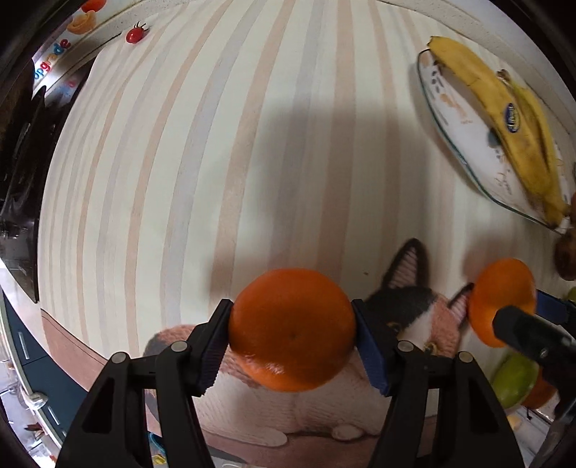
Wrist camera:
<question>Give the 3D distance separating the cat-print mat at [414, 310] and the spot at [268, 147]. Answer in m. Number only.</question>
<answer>0.144</answer>
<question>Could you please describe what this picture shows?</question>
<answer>A black gripper is holding a round orange fruit over a striped mat with a cartoon animal print, with bananas on a plate and other fruit at the right.</answer>
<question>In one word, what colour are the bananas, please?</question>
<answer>Yellow</answer>
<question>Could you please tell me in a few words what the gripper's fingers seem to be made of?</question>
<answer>Black plastic, it seems</answer>
